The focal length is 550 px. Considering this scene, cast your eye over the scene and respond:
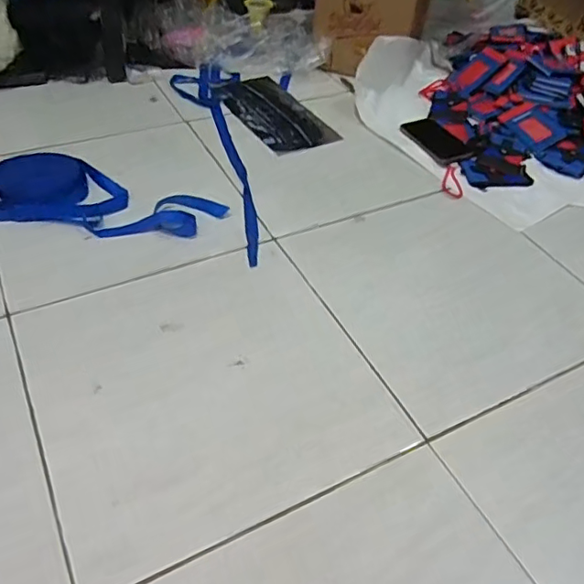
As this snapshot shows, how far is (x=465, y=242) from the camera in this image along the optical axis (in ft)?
2.99

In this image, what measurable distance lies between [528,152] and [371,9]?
18.29 inches

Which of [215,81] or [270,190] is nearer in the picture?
[270,190]

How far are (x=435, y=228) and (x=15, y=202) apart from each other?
694 mm

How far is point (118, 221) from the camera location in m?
0.89

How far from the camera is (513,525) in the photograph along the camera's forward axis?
1.945ft

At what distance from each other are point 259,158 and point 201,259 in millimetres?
285

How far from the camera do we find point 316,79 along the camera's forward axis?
4.260ft

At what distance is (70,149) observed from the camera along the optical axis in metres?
1.02

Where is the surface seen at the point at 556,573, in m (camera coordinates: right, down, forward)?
(0.270, 0.286, 0.559)

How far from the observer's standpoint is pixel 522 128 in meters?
1.15

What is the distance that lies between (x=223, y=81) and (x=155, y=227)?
52.5 cm

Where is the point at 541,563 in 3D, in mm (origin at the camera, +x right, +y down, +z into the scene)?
(256, 279, 565)

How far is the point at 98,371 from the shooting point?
0.69 m

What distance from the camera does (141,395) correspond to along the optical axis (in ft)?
2.18

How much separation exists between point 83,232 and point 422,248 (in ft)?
1.77

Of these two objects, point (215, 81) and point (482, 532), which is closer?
point (482, 532)

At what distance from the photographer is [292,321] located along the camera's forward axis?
76.8cm

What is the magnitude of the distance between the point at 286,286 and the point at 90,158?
1.524ft

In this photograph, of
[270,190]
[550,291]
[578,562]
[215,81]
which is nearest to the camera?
[578,562]

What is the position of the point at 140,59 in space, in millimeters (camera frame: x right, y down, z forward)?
(-348, -535, 1263)

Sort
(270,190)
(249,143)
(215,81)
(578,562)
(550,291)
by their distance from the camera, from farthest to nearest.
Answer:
(215,81) → (249,143) → (270,190) → (550,291) → (578,562)

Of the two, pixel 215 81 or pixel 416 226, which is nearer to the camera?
pixel 416 226
